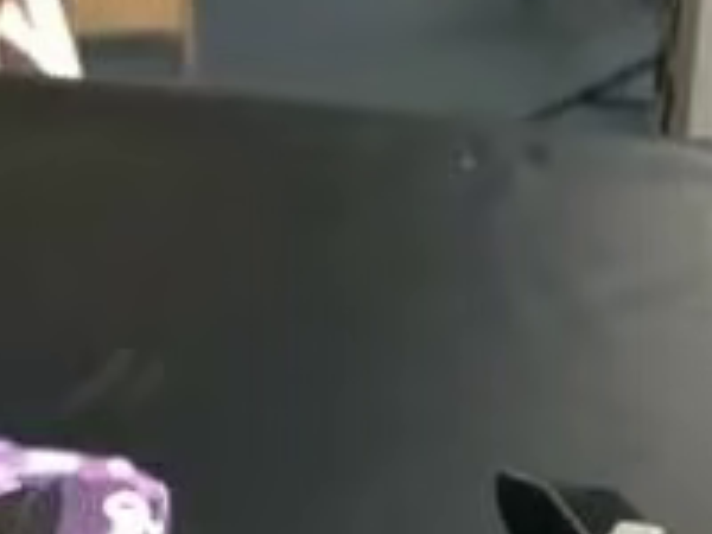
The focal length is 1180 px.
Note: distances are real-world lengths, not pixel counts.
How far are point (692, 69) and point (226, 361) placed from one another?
0.985 m

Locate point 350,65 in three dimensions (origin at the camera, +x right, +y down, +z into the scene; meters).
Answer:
(-0.021, -0.506, 2.945)

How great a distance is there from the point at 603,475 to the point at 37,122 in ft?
1.247

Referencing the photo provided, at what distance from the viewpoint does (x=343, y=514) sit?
37.3 centimetres

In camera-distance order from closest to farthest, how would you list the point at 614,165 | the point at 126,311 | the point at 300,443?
the point at 300,443
the point at 126,311
the point at 614,165

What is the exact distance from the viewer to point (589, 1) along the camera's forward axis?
3.324 m

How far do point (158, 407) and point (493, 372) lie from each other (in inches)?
4.84

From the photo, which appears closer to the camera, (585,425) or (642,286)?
(585,425)

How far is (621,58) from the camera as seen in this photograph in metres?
2.964

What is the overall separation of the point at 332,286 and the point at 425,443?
0.342ft

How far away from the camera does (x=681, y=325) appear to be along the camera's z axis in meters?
0.465

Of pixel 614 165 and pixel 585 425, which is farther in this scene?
pixel 614 165

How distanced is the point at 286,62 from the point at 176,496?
2.663 meters

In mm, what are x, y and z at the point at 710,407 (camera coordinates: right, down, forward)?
(121, 48, 422)

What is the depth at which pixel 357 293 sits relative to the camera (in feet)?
1.591

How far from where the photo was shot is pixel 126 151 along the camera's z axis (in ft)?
1.966

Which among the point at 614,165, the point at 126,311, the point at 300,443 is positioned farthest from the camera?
the point at 614,165

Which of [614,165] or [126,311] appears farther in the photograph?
[614,165]

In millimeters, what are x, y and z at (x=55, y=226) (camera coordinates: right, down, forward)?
(-140, -19, 532)

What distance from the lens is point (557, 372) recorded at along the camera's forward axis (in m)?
0.440

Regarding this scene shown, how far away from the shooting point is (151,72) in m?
2.839

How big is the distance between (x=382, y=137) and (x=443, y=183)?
5.8cm

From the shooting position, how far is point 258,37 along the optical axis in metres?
3.132
